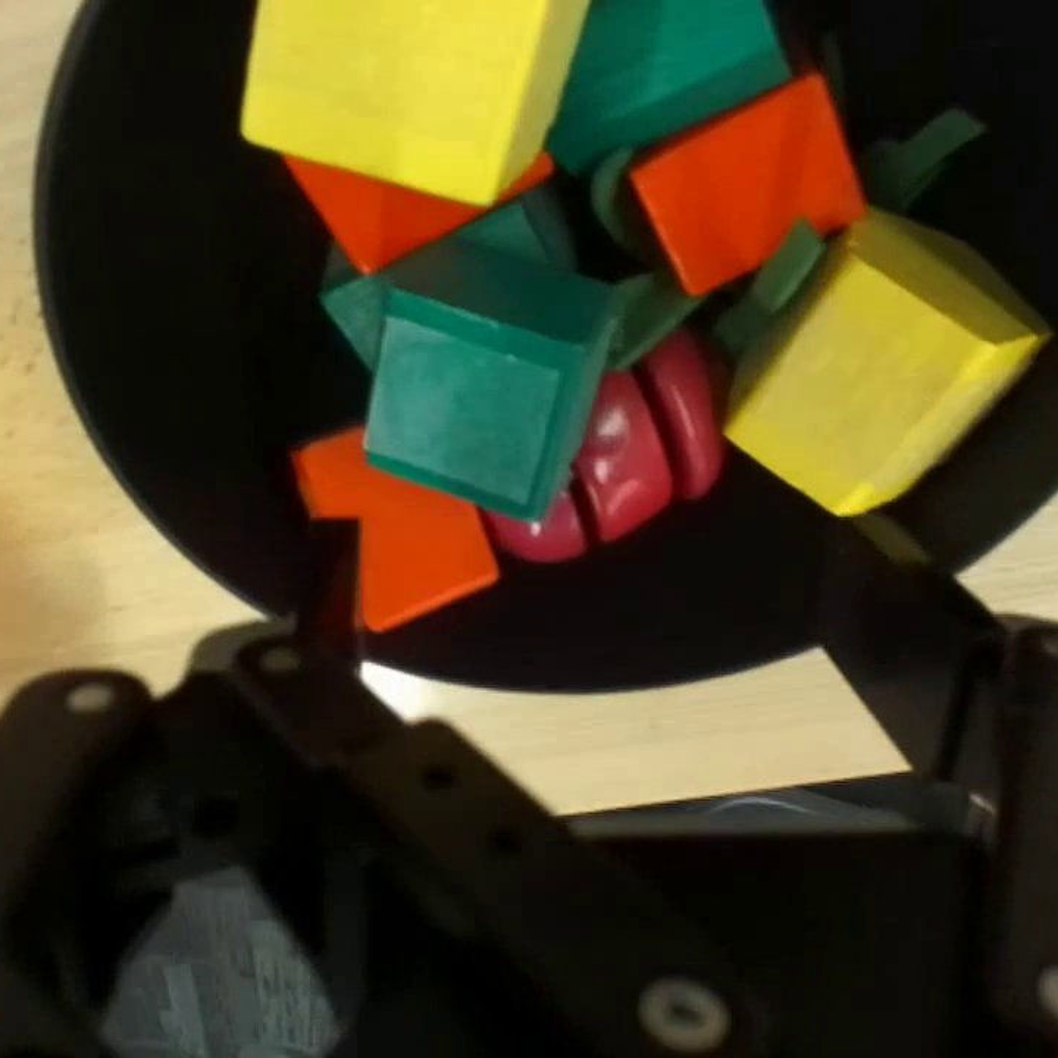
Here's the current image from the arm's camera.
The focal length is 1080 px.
**Would you say the yellow block at <876, 373> or the orange-red block at <428, 559> is farther from the camera?**
orange-red block

**I'd like to know the width of the yellow block at <876, 373>. Use inches. No need to be exact.**
2

**Tell me the distance between the camera and the green block at <465, 404>. Use inches. No need to be exact.**
7

